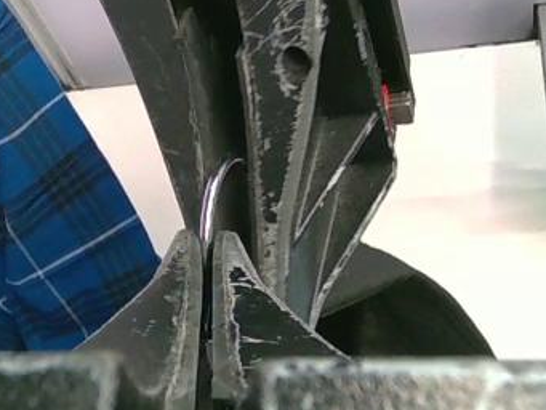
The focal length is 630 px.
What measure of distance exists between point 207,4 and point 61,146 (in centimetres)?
37.7

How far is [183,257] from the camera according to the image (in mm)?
122

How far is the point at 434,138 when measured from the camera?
70.1cm

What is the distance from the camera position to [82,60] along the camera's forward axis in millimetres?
994

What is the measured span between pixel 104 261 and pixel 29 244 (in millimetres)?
73

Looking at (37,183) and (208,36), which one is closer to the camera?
(208,36)

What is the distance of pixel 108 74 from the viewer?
3.317 feet

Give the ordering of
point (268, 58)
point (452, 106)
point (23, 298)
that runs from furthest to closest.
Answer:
point (452, 106) > point (23, 298) > point (268, 58)

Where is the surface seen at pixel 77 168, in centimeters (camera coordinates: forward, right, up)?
(51.6, -16.6, 3.1)

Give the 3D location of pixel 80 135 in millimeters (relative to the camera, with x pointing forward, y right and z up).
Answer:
(510, -162, 59)

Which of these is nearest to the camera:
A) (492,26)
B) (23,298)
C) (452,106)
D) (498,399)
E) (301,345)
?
(498,399)

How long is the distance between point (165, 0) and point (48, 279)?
449mm

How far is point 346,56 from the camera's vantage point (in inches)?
6.60

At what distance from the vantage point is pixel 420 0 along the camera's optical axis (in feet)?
2.643

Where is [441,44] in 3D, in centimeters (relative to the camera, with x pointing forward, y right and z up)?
(85.2, 22.5, 21.8)

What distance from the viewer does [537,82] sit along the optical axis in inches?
28.01

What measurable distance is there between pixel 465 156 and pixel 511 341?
21.3 cm

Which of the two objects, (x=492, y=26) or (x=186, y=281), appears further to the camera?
(x=492, y=26)

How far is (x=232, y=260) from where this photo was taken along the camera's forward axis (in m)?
0.122

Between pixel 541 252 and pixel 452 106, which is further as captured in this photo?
pixel 452 106

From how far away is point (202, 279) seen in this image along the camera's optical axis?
112mm

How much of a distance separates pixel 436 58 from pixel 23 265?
1.788 ft

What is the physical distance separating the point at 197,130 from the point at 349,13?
0.159 feet
